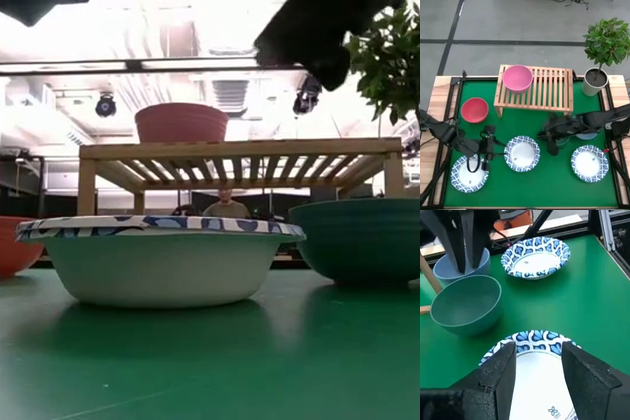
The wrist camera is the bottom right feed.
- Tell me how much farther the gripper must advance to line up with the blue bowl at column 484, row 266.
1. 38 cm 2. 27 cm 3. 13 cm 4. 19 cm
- 1
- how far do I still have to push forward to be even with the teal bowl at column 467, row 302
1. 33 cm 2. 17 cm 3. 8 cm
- 1
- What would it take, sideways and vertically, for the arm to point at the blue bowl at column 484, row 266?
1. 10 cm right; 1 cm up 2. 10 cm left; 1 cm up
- 2
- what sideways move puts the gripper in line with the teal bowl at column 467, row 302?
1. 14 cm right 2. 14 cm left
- 2
